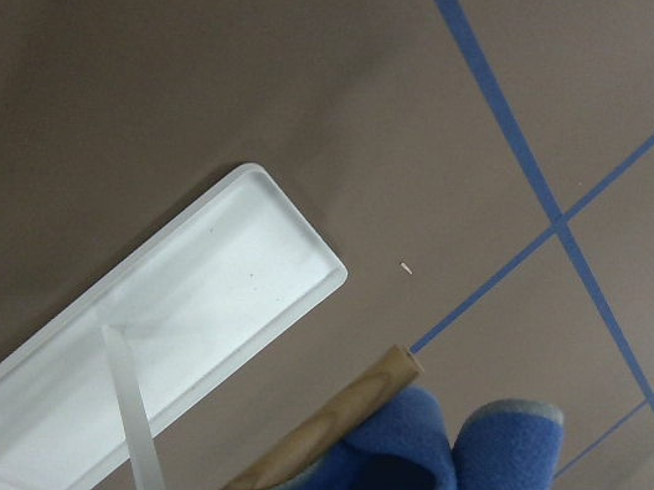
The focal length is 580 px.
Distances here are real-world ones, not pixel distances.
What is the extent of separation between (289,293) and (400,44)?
0.158 m

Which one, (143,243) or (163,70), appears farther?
(143,243)

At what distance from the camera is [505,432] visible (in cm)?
13.5

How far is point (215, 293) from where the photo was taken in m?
0.333

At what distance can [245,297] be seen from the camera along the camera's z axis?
0.343 meters

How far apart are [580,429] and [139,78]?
2.037ft

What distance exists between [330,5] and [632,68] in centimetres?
21.0

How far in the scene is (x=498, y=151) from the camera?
35.8 cm

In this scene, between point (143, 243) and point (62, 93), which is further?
point (143, 243)

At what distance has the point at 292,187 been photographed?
313 millimetres

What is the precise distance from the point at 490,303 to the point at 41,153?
1.092ft

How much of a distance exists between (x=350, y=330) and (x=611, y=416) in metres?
0.432

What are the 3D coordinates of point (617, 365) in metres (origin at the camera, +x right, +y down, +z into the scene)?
(0.297, 0.123, 0.601)

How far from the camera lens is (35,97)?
23.5 cm

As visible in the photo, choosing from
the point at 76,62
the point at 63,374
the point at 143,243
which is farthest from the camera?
the point at 63,374

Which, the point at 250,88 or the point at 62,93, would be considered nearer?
the point at 62,93

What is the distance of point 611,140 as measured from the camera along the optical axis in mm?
393

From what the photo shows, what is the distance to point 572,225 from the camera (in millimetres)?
432

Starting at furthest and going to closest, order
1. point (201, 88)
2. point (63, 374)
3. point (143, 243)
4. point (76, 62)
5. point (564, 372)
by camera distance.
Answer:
point (564, 372), point (63, 374), point (143, 243), point (201, 88), point (76, 62)

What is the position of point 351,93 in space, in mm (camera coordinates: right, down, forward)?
(13, -77, 294)

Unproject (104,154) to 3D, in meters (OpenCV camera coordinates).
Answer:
(-0.101, -0.041, 0.260)

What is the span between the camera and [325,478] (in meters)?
0.137

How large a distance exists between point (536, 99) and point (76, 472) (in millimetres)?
372
